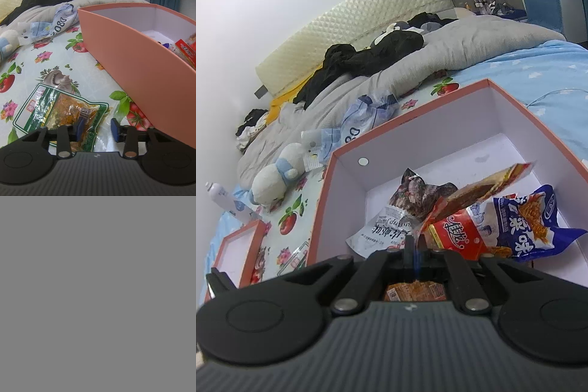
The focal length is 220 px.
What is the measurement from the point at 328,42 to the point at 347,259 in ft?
6.545

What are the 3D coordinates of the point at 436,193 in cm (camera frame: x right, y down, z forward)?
(6.7, -0.5, 33.2)

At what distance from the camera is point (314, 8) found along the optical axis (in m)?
1.317

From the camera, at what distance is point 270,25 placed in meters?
1.341

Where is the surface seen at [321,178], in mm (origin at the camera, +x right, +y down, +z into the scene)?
(-198, -45, 600)

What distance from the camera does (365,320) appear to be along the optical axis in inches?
2.02

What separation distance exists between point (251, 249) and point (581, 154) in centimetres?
79.1

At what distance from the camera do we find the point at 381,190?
1.472 feet

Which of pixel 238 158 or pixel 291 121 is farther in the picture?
pixel 238 158

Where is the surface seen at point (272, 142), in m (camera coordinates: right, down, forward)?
(-0.607, -0.264, 0.996)

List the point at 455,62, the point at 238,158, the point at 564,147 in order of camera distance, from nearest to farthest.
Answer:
the point at 564,147
the point at 455,62
the point at 238,158

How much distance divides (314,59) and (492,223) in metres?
1.974

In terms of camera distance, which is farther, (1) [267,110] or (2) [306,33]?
(1) [267,110]

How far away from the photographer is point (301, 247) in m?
0.470

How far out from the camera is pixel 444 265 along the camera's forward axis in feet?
0.293

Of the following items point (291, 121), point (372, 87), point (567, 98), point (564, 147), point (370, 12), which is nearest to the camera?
point (564, 147)

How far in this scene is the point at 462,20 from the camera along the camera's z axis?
76.9 centimetres

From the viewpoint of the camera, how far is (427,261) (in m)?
0.098

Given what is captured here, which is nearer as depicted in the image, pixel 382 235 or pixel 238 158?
pixel 382 235

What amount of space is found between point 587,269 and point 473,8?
2.044m

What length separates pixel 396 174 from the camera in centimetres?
44.2

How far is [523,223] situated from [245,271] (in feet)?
2.097

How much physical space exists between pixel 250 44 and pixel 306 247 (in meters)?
2.134
